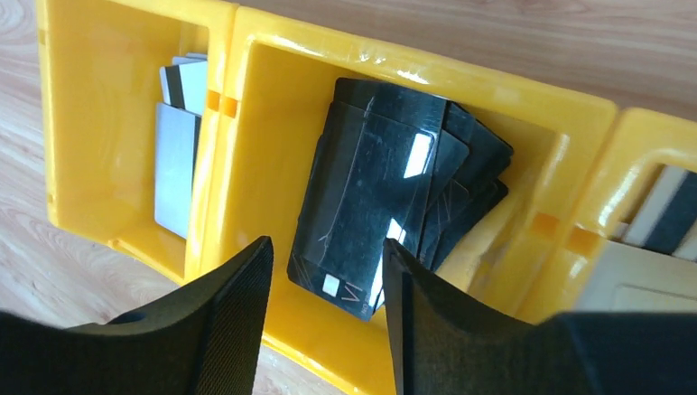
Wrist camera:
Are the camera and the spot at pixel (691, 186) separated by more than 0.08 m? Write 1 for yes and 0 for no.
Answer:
1
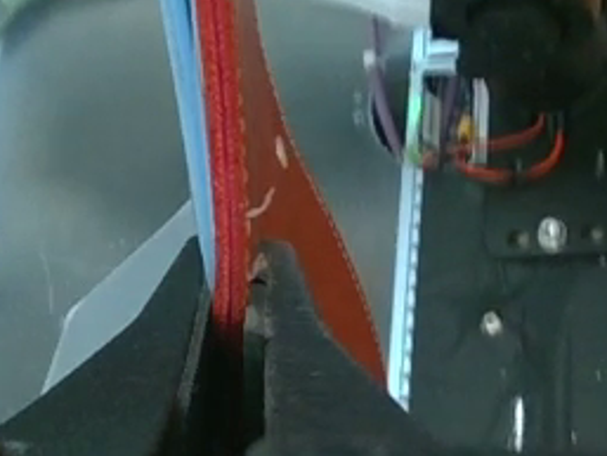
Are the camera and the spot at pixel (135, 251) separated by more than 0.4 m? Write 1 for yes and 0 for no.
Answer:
1
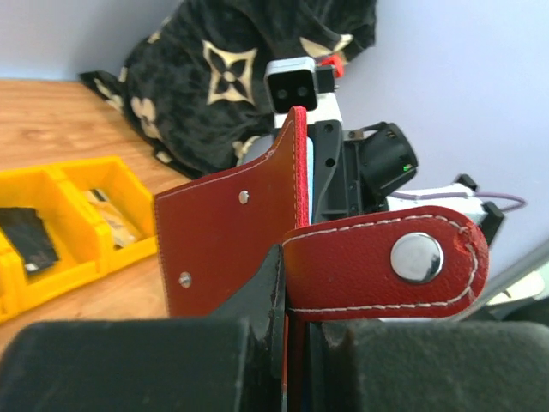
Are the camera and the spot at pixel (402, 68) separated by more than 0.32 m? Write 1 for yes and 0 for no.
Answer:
1
